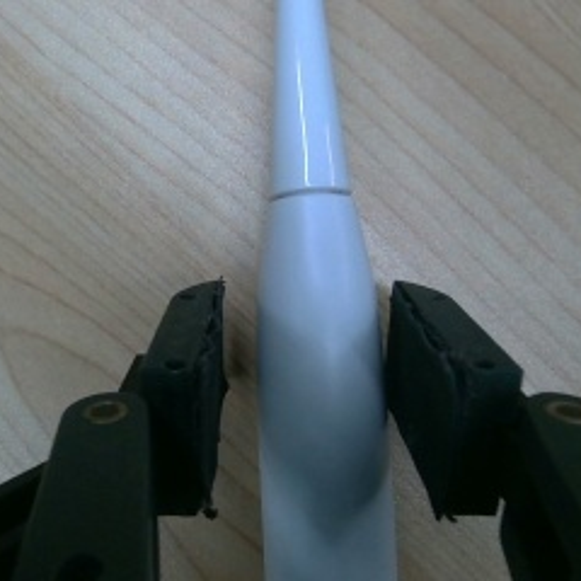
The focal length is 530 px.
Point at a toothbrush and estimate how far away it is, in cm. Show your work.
Pixel: (325, 480)
Endpoints: (260, 293), (373, 288)
Size in the image = √((373 - 260)² + (293 - 288)²) = 113 px
Physical size ≈ 1.9 cm
Distance from the camera = focal length × physical size / size in the image = 530 × 1.9 / 113 = 8.9 cm
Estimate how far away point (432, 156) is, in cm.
11.4
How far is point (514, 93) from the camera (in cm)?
11.4
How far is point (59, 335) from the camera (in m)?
0.113
